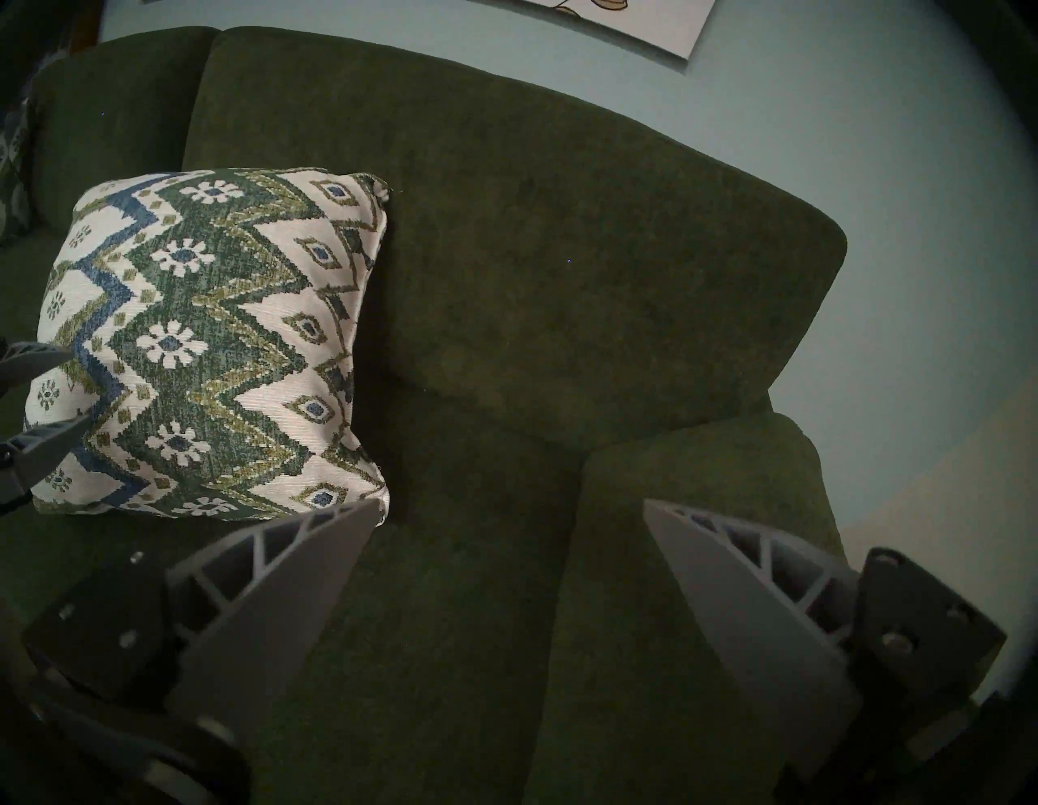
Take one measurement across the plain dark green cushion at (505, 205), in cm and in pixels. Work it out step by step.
Actual size ≈ 43.7 cm
Edges: (430, 389), (552, 91)
Apparent size = √((552 − 430)² + (389 − 91)²) = 322 px
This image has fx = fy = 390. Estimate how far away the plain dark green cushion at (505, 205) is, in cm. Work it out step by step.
Depth = focal length × actual size ÷ apparent size = 390 × 43.7 ÷ 322 = 52.9 cm
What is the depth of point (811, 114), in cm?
55.9
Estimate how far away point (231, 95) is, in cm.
47.0
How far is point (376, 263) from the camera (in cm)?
52.0
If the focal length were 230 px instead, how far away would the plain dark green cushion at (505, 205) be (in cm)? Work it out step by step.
Depth = focal length × actual size ÷ apparent size = 230 × 43.7 ÷ 322 = 31.2 cm
